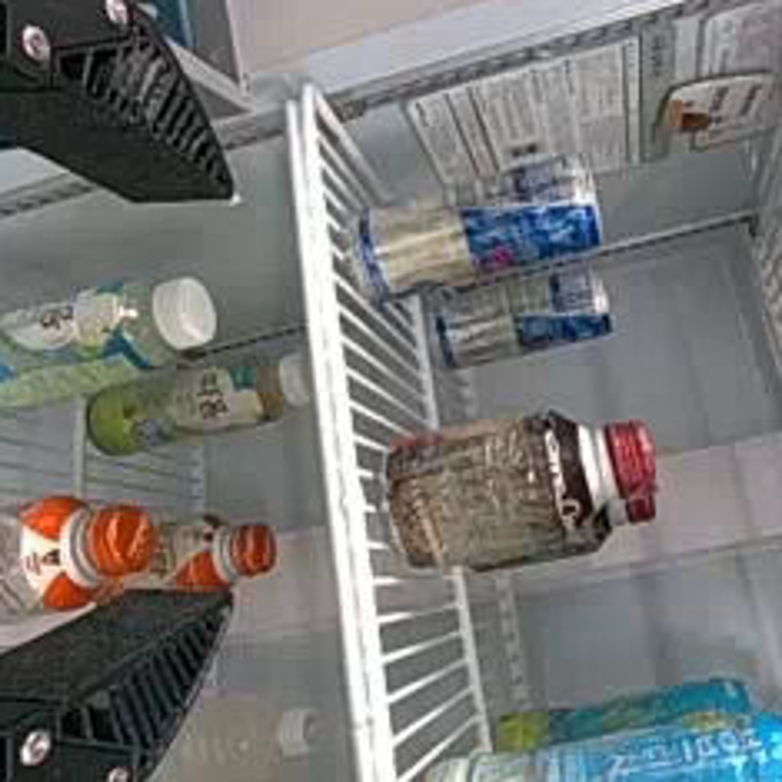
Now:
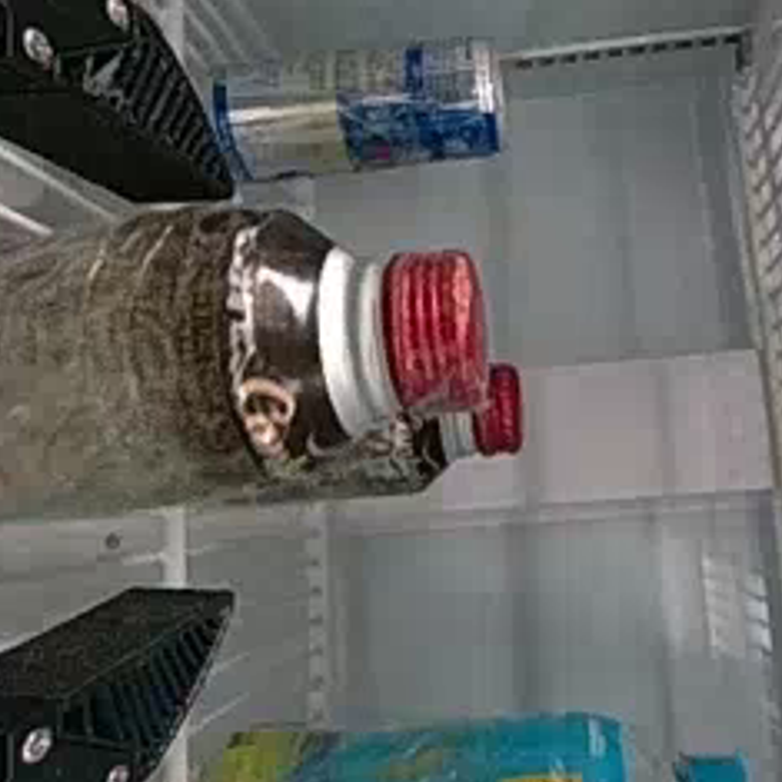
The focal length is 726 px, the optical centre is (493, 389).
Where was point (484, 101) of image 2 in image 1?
[600, 306]
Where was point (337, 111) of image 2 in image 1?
[513, 326]
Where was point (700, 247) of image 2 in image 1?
[746, 360]
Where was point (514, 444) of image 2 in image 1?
[651, 513]
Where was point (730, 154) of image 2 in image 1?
[757, 294]
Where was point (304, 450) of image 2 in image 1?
[583, 526]
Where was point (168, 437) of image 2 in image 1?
[527, 527]
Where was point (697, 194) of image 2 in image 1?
[738, 323]
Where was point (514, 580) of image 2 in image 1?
[649, 614]
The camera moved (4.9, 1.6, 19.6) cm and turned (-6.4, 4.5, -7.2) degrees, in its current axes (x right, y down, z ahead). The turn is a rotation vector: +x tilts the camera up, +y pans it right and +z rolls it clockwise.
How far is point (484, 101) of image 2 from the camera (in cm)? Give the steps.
Match in image 1: (600, 306)
Lens distortion: small
With the camera's turn undone = (600, 306) rotated by (6.4, -4.5, 7.2) degrees = (559, 234)
Shift in y = 234 - 101 = 133 px
Pixels from centre = 234 - 389 = -155 px
Depth = (focal length * move down - pixels from centre * move ahead) / shift = (726 * 1.6 - (-155) * 19.6) / 133 = (1161.6 - (-3038)) / 133 = 4199.6 / 133 = 31.6 cm
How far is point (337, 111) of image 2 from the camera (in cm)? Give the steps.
Match in image 1: (513, 326)
Lens distortion: small
With the camera's turn undone = (513, 326) rotated by (6.4, -4.5, 7.2) degrees = (469, 243)
Shift in x = 469 - 337 = 132 px
Pixels from centre = 469 - 493 = -24 px
Depth = (focal length * move right - pixels from centre * move ahead) / shift = (726 * 4.9 - (-24) * 19.6) / 132 = (3557.4 - (-470.4)) / 132 = 4027.8 / 132 = 30.5 cm
